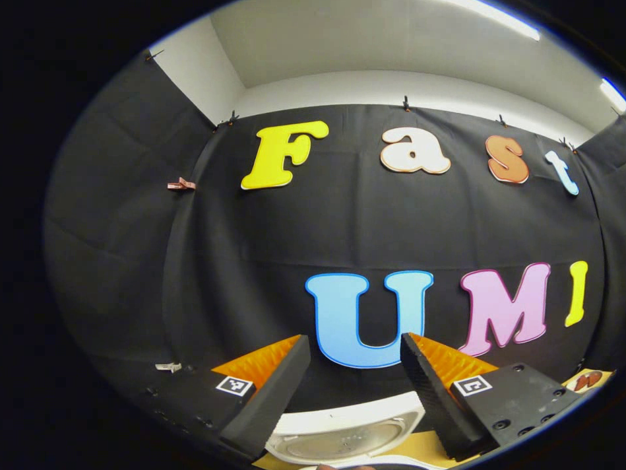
Order point x=481, y=174 and point x=465, y=332 by distance to the camera: which is closest?
[A] point x=465, y=332 [B] point x=481, y=174

A

Point x=392, y=342 and point x=375, y=100: distance?
[A] 105 centimeters [B] 185 centimeters

A

Under 90 centimeters from the camera, point x=307, y=298?
[A] Yes [B] No

A

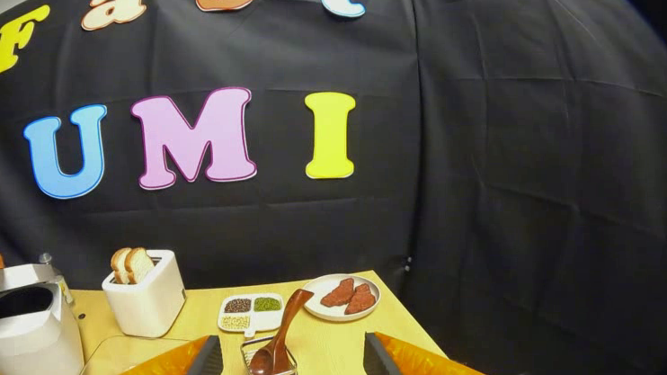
Order point x=511, y=316 and point x=456, y=208 by distance to the camera: which is closest?
[A] point x=511, y=316 [B] point x=456, y=208

A

Point x=124, y=60 and point x=456, y=208: distance?
[A] 208 centimeters [B] 117 centimeters

B

Under 200 centimeters from the camera, point x=340, y=173?
[A] Yes [B] No

A

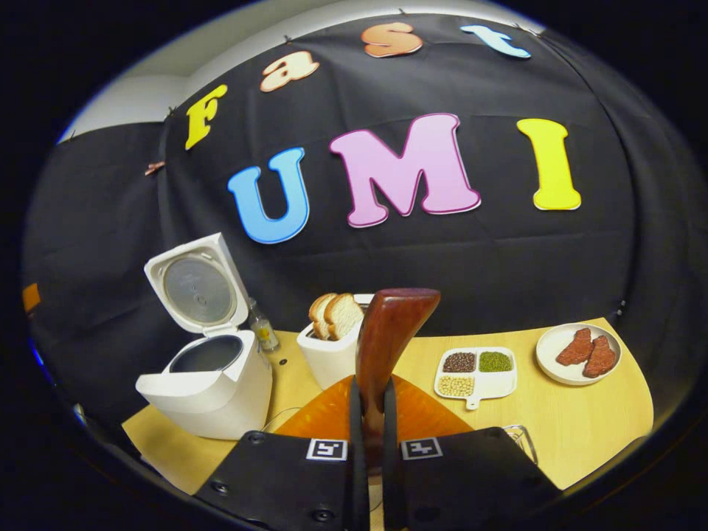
Order point x=439, y=127 and point x=271, y=417 by distance to the camera: which is closest?
[A] point x=439, y=127 [B] point x=271, y=417

B

Point x=507, y=373 and point x=271, y=417: distance?
[A] 198 centimeters [B] 48 centimeters [C] 98 centimeters

B

Under 90 centimeters from the camera, point x=204, y=329?
[A] No [B] Yes

B

